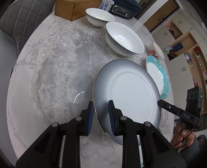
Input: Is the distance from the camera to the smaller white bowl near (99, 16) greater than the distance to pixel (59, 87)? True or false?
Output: True.
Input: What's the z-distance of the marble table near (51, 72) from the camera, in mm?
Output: 164 mm.
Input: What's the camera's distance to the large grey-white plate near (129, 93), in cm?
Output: 16.8 cm.
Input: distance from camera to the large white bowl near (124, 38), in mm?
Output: 295 mm.
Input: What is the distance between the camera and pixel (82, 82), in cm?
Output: 18.5 cm.
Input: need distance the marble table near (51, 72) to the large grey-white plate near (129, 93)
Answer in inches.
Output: 7.4 in.
